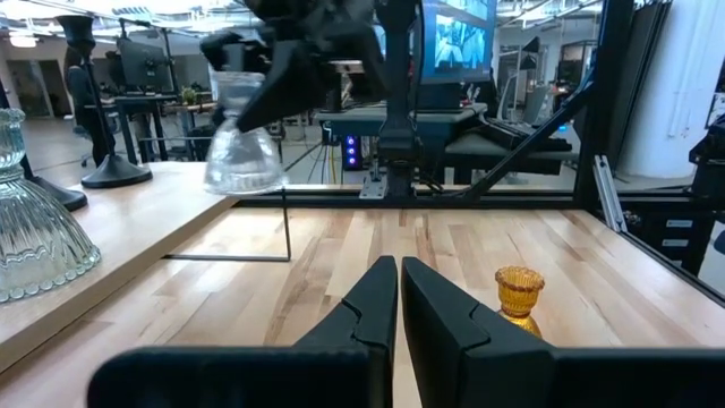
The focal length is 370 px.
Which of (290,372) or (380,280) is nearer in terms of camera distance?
(290,372)

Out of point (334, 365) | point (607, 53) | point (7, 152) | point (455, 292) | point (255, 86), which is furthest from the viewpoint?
point (607, 53)

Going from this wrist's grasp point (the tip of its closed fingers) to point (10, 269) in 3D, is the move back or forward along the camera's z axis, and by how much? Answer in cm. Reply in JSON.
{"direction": "forward", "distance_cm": 8.1}

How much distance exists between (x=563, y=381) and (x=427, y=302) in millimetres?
43

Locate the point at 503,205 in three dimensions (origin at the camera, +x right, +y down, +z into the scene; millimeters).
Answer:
(277, -4, 737)

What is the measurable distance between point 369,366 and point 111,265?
9.63 inches

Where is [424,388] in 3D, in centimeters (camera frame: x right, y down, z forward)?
(1.3, 4.1, 8.2)

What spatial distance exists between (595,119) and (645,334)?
469 mm

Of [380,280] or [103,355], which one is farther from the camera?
[103,355]

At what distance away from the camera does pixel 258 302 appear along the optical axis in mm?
431

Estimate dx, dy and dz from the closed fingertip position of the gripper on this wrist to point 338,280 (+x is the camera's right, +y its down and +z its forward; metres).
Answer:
(-0.046, 0.075, 0.363)

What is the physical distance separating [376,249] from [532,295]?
0.286 m

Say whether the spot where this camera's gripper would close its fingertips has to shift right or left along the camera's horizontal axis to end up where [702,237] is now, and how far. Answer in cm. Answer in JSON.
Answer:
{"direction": "right", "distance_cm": 71.5}

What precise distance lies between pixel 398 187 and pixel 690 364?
74.3 cm

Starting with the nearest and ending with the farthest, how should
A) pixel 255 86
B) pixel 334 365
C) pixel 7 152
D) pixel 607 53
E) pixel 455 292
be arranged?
pixel 334 365, pixel 455 292, pixel 7 152, pixel 255 86, pixel 607 53

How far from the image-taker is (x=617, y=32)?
2.092ft

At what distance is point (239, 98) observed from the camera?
0.281 meters

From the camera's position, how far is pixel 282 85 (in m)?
0.281

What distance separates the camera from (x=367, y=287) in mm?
84

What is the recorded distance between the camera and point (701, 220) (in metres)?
0.764

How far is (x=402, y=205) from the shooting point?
743 millimetres

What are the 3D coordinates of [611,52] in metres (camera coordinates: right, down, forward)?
(0.440, -0.278, 0.651)

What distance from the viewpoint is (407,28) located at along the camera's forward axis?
2.086 ft

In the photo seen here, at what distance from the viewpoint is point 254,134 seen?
28.7cm

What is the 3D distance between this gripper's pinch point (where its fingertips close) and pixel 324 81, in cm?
23.3
